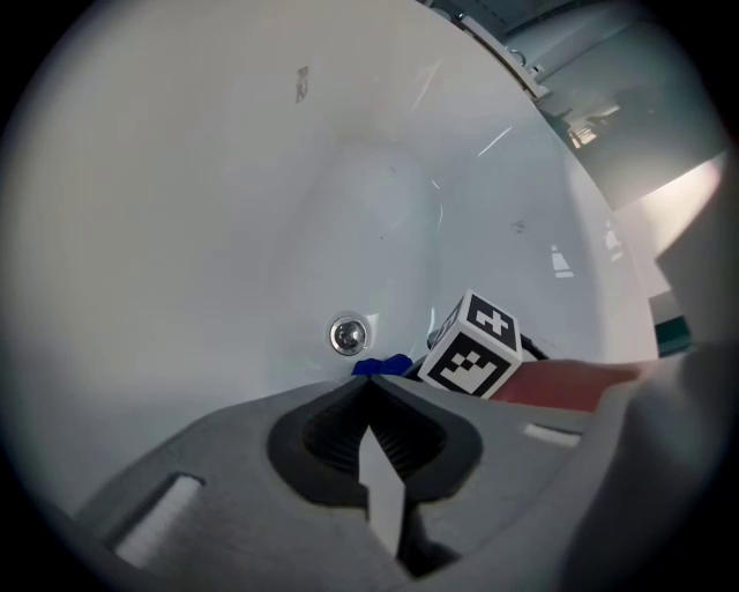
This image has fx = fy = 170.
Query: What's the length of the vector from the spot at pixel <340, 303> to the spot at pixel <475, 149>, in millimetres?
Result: A string stretched from the spot at pixel <340, 303> to the spot at pixel <475, 149> would measure 688 mm.
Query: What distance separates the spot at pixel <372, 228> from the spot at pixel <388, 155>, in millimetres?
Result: As the crow flies, the spot at pixel <372, 228> to the spot at pixel <388, 155> is 335 mm.
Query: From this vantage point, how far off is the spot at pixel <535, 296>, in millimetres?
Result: The spot at pixel <535, 296> sits 251 mm from the camera.
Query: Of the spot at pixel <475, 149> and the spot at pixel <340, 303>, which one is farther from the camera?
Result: Of the two, the spot at pixel <340, 303> and the spot at pixel <475, 149>, the farther is the spot at pixel <475, 149>.
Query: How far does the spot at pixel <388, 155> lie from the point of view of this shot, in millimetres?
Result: From the lens, the spot at pixel <388, 155> is about 525 mm away.
